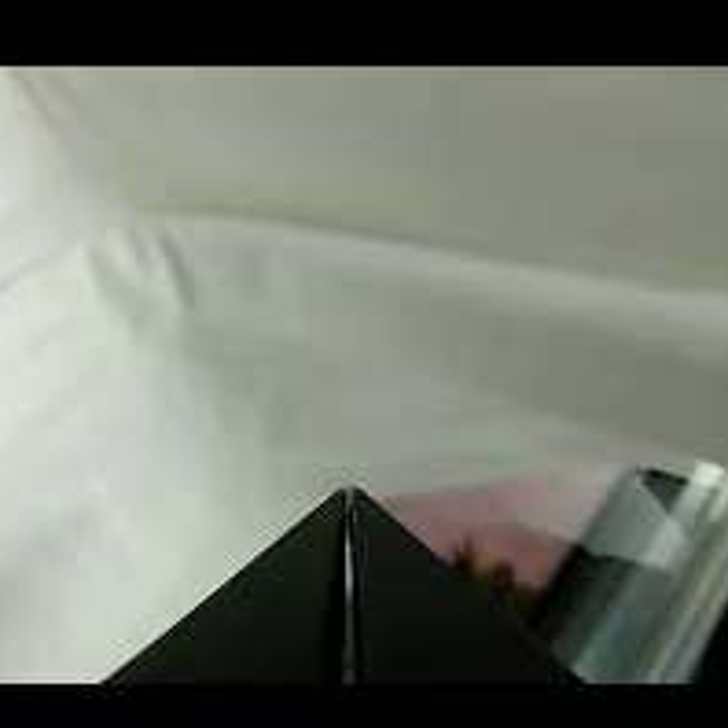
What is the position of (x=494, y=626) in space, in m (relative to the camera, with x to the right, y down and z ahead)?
(0.018, 0.036, 0.120)

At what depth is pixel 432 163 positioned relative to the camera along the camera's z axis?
0.339 metres

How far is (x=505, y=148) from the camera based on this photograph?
366 millimetres

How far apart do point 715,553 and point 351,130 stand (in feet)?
1.516

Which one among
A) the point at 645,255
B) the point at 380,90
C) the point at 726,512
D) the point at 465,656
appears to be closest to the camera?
the point at 465,656

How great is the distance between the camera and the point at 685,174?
1.457 ft

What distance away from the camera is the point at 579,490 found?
49.6 cm

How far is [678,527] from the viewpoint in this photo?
0.580m

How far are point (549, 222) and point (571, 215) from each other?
0.055 feet

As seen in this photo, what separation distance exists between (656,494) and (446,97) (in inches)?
12.87

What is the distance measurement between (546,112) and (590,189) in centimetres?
5.2

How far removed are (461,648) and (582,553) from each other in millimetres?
417

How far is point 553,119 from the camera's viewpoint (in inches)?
15.09

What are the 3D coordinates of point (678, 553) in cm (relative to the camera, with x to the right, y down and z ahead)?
(21.0, 12.7, 59.1)

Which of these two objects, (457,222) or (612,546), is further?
(612,546)

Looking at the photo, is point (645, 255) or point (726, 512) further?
point (726, 512)

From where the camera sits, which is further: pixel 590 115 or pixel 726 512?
pixel 726 512

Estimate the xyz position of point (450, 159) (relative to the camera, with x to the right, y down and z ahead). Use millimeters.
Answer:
(33, -79, 345)

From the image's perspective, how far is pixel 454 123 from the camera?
0.339 meters

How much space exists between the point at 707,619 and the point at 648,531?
0.098 metres

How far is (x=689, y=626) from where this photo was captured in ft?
1.940

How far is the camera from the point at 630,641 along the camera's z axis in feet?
1.828

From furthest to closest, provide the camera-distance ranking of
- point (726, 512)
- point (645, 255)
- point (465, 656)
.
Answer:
point (726, 512), point (645, 255), point (465, 656)
